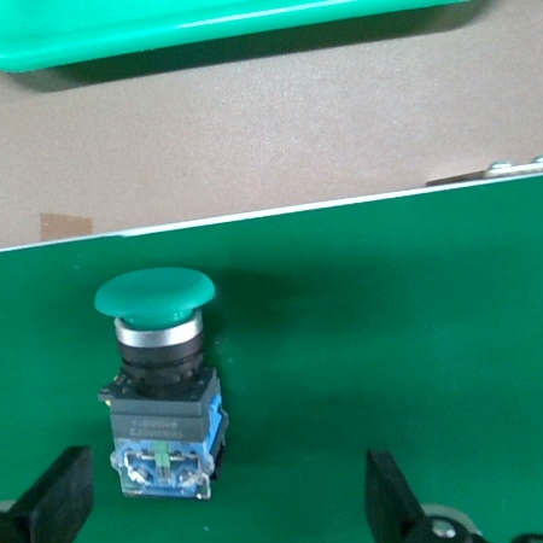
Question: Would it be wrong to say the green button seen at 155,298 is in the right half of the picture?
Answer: yes

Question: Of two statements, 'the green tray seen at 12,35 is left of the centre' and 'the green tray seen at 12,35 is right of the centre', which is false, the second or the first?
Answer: the second

